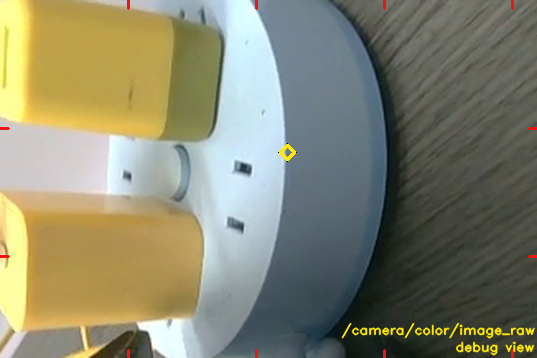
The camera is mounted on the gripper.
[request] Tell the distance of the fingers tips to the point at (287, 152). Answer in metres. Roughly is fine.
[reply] 0.05
